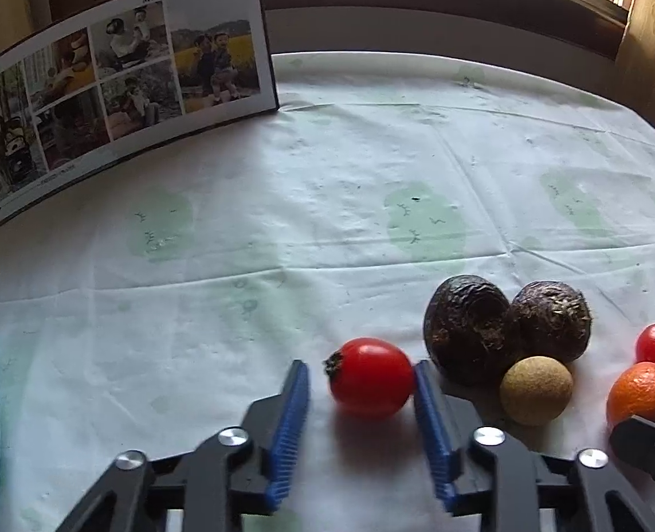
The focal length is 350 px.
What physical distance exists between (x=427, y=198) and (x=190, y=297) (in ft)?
0.47

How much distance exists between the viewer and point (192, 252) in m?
0.18

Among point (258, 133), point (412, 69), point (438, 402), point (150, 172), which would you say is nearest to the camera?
point (438, 402)

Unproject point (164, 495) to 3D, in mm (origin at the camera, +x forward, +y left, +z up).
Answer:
(62, 39, -51)

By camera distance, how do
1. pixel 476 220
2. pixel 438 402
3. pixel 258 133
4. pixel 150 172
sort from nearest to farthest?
pixel 438 402, pixel 476 220, pixel 150 172, pixel 258 133

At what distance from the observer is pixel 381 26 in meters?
0.55

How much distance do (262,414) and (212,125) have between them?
0.838 ft

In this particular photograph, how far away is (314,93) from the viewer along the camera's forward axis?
311 mm

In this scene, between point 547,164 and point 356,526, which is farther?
point 547,164

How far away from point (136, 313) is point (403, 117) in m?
0.25

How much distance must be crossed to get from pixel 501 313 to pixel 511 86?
37.2 cm

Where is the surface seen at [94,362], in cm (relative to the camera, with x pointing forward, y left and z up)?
(13.2, 10.9, -4.2)

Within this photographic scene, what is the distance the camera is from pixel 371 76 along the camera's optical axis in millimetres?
341

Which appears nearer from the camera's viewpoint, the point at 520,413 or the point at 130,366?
the point at 520,413

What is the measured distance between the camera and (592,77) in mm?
586

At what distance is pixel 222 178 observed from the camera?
0.724ft

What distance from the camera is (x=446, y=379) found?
0.413ft

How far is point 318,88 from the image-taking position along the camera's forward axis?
31.9 centimetres

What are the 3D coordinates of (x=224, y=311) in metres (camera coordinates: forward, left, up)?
(0.151, 0.046, -0.020)

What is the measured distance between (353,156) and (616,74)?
85.8 cm

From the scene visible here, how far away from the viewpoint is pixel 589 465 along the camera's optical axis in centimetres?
5.4

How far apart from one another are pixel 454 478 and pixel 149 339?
0.13 meters

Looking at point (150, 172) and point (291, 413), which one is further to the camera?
point (150, 172)
